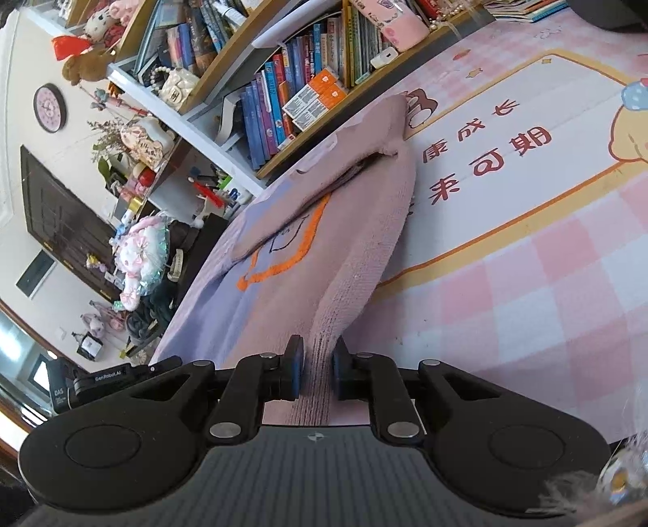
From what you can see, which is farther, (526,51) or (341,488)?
(526,51)

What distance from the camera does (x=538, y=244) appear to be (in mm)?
109

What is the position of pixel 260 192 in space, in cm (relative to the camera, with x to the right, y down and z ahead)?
(-14.7, -21.5, 81.3)

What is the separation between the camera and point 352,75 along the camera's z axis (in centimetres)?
60.0

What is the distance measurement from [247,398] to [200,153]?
123.9 centimetres

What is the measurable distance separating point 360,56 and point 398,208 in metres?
0.59

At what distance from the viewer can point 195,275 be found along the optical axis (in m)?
0.82

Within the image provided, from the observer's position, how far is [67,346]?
1.98 metres

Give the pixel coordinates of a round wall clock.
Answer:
(50, 108)

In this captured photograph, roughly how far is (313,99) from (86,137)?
4.183ft

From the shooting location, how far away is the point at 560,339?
8.0 centimetres

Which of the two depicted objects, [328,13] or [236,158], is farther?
[236,158]

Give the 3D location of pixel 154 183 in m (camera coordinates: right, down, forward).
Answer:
(-0.569, -0.311, 0.953)

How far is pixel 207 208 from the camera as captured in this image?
1010mm

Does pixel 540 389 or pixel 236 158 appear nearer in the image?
pixel 540 389

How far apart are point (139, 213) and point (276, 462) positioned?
127.3 centimetres

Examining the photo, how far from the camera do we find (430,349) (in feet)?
0.42

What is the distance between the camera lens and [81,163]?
1.24 meters
